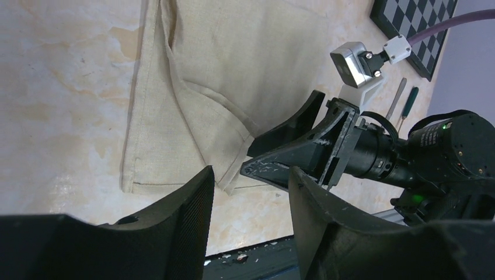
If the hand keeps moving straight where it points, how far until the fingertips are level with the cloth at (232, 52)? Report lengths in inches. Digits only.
7.2
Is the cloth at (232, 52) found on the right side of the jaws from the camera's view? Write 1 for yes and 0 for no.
0
